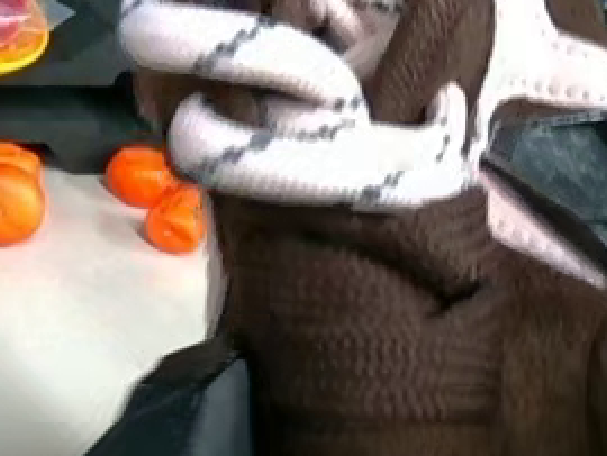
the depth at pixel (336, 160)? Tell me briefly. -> Its depth is about 90 mm.
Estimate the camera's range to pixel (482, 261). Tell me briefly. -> Depth: 101 mm.
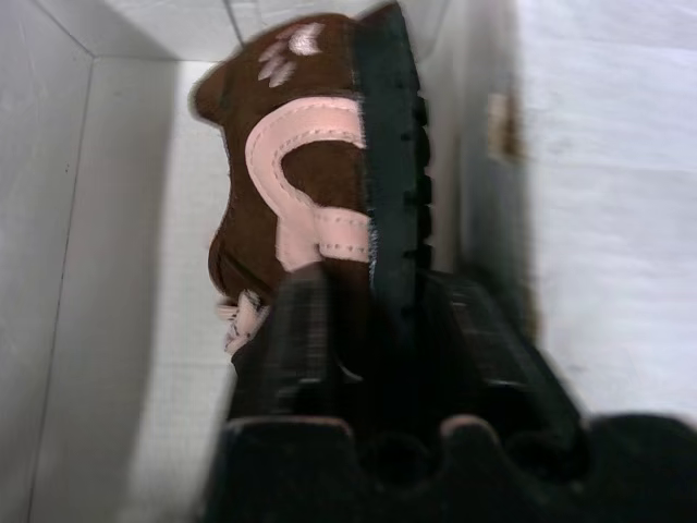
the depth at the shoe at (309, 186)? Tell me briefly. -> Its depth is about 97 mm.
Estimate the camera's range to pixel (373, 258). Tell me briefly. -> Depth: 86 mm.
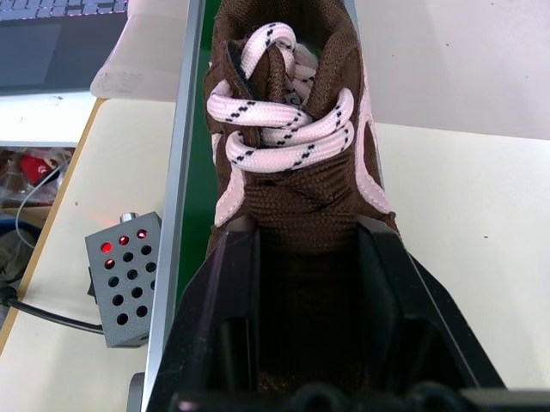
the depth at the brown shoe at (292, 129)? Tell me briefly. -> Its depth is about 85 mm.
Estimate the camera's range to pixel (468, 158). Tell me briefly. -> Depth: 224 mm.
